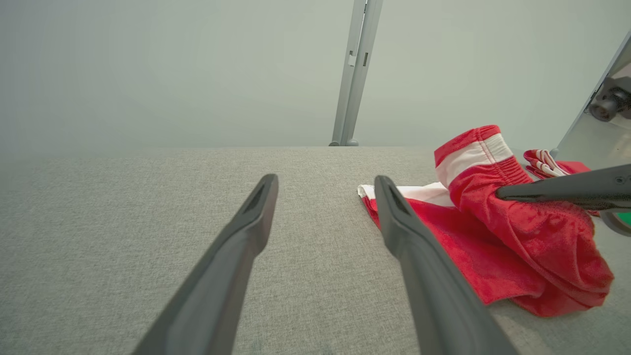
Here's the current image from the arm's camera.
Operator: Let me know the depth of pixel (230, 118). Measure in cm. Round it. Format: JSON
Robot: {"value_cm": 66}
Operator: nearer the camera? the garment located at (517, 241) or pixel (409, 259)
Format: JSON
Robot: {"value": "pixel (409, 259)"}
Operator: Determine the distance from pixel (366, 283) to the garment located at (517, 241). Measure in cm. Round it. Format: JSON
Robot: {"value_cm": 12}
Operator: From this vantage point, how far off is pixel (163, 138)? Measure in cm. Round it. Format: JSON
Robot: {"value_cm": 65}
